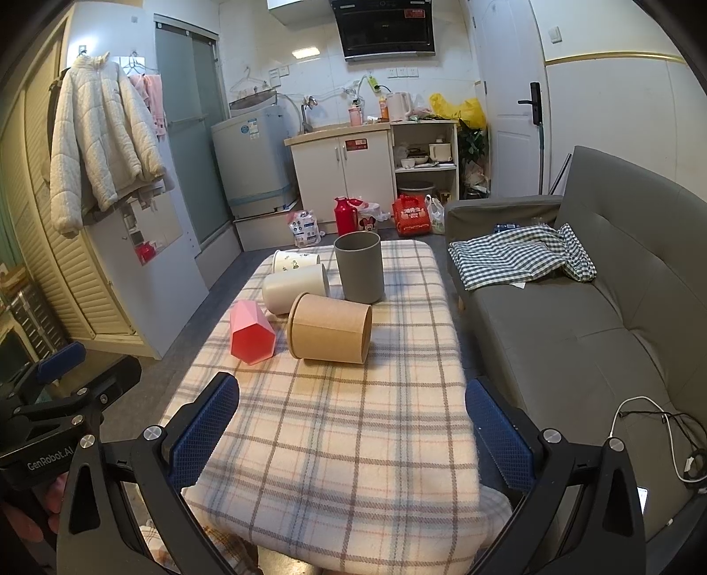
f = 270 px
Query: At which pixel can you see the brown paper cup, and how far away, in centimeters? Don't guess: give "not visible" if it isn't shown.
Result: <329, 328>, 31 cm
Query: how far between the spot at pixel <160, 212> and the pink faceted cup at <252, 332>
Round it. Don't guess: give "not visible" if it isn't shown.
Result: 135 cm
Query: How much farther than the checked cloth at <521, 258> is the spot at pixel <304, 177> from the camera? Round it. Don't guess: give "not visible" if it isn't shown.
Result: 108 cm
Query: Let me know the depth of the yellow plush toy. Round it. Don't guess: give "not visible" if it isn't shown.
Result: not visible
